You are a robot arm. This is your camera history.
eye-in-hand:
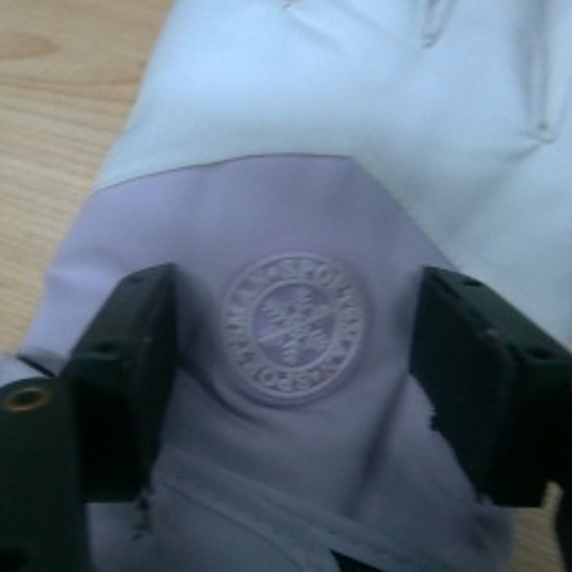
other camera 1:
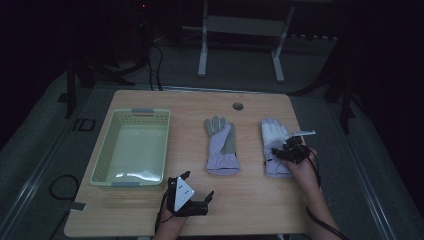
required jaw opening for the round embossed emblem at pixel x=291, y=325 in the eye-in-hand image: 2.7 cm.
